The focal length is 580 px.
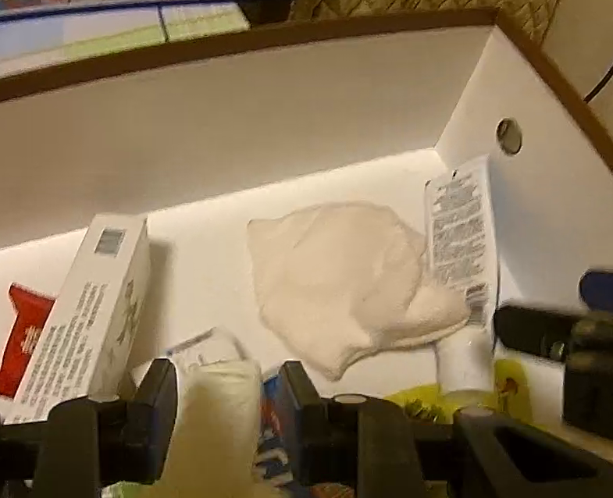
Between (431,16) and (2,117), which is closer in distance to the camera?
(2,117)

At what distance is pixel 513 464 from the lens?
78 millimetres

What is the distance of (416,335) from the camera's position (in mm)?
272

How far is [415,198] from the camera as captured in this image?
1.157ft

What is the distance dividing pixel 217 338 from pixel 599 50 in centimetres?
63.4

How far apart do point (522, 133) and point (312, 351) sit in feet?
0.53

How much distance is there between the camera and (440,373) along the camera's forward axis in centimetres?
28.1

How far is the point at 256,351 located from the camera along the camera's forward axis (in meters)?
0.28

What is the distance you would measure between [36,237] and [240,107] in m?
0.13

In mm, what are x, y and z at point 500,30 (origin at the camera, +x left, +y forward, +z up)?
(-107, 286, 115)

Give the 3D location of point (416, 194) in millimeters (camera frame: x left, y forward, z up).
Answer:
(-68, 355, 33)

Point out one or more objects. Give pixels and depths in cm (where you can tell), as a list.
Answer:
- tube (461, 236): 31.7 cm
- red packet (19, 338)

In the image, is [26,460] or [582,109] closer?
[26,460]

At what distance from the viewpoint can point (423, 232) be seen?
1.118ft

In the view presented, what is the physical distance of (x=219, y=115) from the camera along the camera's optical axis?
265mm

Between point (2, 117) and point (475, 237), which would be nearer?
point (2, 117)

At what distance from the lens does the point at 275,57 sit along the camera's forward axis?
0.805 ft

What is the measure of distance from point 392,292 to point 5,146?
18.1cm
